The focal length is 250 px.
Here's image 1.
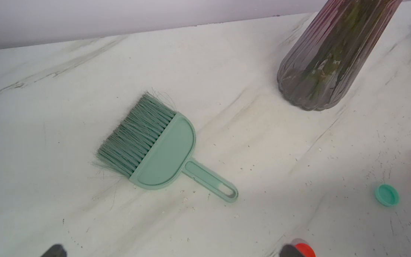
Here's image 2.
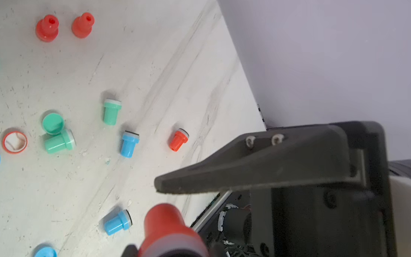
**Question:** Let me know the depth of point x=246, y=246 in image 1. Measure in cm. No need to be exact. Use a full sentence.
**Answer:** Measured from the camera, point x=246, y=246 in image 1 is 32 cm away.

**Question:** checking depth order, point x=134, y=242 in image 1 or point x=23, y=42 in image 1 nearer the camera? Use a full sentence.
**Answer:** Of point x=134, y=242 in image 1 and point x=23, y=42 in image 1, nearest the camera position is point x=134, y=242 in image 1.

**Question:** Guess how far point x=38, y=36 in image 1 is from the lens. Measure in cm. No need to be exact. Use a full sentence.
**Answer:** The distance between the lens and point x=38, y=36 in image 1 is 44 cm.

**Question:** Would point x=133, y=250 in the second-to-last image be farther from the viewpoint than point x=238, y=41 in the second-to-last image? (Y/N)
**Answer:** N

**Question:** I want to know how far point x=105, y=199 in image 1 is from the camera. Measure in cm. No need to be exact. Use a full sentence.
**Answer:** The z-distance from the camera to point x=105, y=199 in image 1 is 32 cm.

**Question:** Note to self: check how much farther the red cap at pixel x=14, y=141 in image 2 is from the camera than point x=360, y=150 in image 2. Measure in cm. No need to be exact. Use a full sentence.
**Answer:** How much farther the red cap at pixel x=14, y=141 in image 2 is than point x=360, y=150 in image 2 from the camera: 15 cm.

